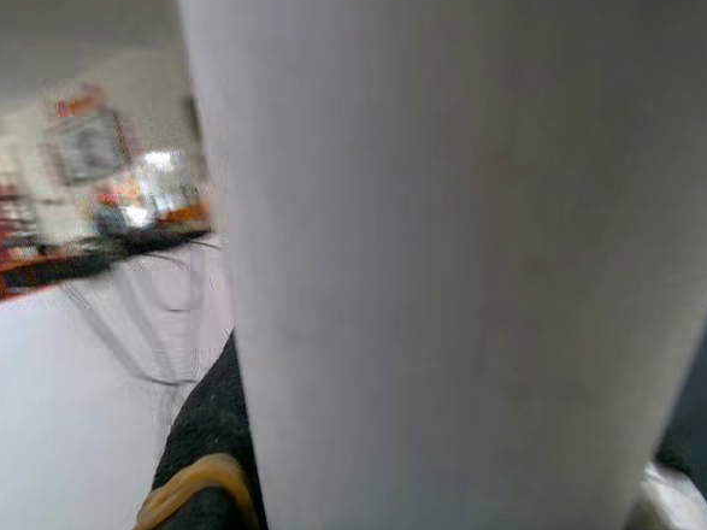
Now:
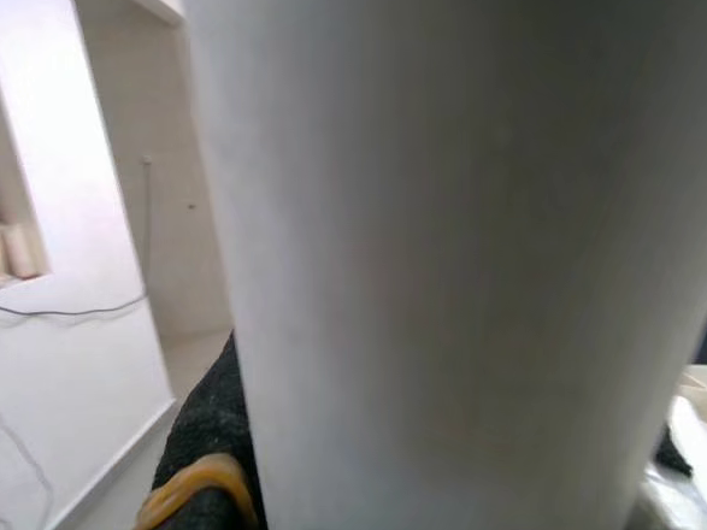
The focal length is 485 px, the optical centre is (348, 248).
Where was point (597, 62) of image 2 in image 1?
out of view
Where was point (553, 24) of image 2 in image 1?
out of view
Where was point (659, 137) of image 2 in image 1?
out of view
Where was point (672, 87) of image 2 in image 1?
out of view
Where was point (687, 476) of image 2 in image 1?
on the gripper
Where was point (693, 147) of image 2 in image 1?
out of view
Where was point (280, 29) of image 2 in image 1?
out of view
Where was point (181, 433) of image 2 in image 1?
on the gripper
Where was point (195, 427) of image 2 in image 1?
on the gripper
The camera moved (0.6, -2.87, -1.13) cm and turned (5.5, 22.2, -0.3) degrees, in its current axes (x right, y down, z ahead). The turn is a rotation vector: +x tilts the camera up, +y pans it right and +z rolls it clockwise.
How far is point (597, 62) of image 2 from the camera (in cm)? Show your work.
Match in image 1: out of view, so can't triangulate
Estimated depth ≈ 3.9 cm
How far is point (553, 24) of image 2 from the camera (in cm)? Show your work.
Match in image 1: out of view, so can't triangulate
Estimated depth ≈ 3.8 cm
